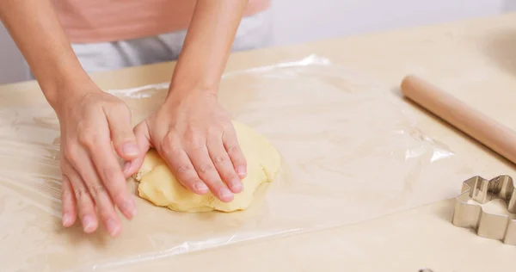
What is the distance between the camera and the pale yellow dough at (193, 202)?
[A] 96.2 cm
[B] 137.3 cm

A

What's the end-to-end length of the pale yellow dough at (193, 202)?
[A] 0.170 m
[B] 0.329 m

A

